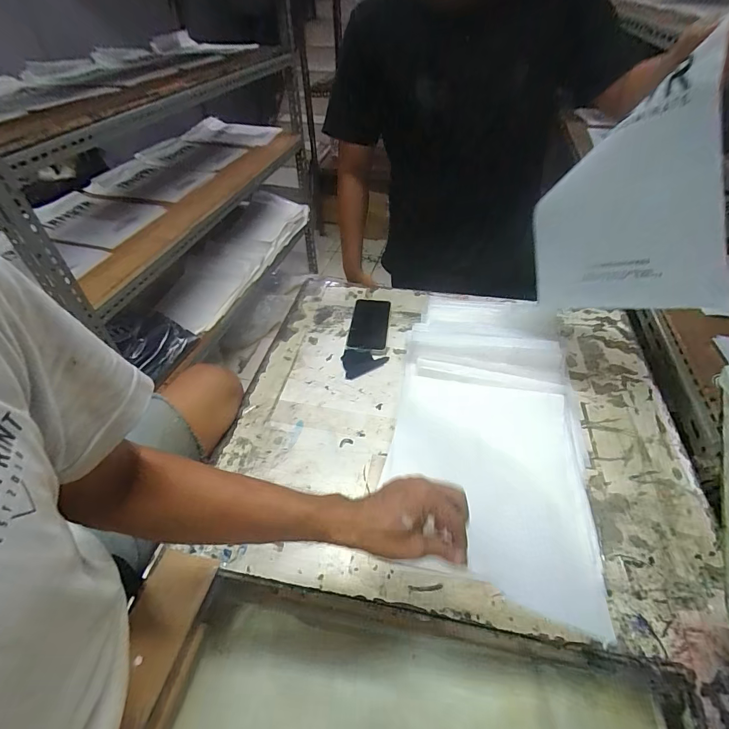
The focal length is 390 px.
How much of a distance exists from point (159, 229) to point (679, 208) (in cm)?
127.8

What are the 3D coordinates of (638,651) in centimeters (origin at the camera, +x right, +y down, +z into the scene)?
(29.1, 30.5, 41.4)

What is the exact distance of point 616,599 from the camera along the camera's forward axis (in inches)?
17.56

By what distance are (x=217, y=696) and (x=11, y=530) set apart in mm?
354

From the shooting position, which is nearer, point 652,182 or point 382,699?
point 382,699

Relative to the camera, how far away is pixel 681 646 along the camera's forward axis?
41.7 cm

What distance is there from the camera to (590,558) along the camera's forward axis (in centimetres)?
47.1

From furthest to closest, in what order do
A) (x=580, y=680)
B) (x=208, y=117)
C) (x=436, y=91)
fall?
(x=208, y=117), (x=436, y=91), (x=580, y=680)

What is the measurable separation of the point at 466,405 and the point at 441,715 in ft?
1.25

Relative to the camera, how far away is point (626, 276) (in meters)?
0.54

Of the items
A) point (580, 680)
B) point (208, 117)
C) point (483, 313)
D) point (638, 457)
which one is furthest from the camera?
point (208, 117)

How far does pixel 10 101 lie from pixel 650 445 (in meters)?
1.66

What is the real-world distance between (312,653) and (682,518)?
0.50 m

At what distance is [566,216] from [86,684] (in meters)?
0.75

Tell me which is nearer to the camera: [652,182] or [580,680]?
[580,680]

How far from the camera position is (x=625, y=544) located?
49.0 centimetres

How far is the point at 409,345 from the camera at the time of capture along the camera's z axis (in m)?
0.69

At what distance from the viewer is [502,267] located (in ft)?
3.96

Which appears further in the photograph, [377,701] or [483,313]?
[483,313]

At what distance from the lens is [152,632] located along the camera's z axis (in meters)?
0.43

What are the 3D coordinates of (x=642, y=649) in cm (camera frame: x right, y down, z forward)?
(29.6, 30.4, 41.5)

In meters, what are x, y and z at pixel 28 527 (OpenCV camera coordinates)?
(-0.174, 0.084, 0.202)

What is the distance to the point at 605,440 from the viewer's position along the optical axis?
0.60 m
